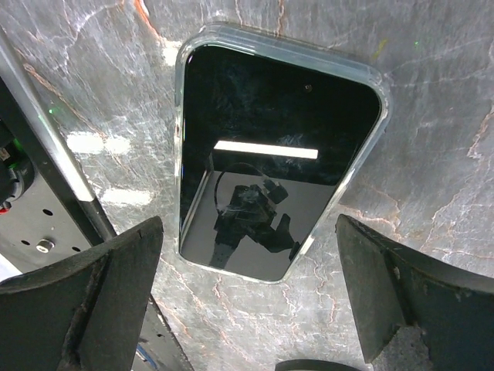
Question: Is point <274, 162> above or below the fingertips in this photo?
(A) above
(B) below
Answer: (A) above

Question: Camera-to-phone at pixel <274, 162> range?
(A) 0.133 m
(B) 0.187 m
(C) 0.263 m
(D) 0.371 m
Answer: (A) 0.133 m

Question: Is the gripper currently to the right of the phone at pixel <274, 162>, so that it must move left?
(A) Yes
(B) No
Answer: (B) No

